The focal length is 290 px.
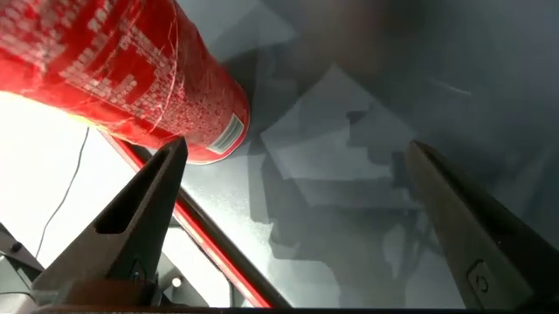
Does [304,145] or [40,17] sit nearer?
[40,17]

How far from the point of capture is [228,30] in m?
0.231

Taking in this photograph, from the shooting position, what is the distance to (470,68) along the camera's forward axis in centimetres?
21.8

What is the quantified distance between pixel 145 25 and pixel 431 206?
119mm

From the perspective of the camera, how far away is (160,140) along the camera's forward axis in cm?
13.8

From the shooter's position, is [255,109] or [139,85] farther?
[255,109]

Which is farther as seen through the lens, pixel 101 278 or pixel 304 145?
pixel 304 145

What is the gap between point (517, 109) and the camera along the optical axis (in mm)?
213

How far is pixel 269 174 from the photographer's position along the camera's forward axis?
214 mm

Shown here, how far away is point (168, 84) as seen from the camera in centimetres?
11.2

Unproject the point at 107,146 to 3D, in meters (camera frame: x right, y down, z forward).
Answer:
(-0.154, -0.010, 0.258)

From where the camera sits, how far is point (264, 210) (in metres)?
0.210

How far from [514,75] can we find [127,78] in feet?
0.870

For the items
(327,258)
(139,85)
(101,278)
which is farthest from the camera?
(327,258)

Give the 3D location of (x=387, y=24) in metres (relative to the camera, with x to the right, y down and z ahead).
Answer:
(0.088, -0.106, 0.226)

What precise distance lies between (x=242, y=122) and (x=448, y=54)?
0.554 ft

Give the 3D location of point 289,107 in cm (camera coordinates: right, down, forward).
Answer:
(0.9, -3.8, 22.0)

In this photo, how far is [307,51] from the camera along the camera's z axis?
22.6cm

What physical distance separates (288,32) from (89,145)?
0.675 ft

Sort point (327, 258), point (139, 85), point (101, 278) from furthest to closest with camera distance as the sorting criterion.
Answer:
point (327, 258)
point (139, 85)
point (101, 278)

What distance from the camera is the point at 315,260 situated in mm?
205

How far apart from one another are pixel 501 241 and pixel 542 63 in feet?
0.742

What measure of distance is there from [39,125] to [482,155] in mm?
402
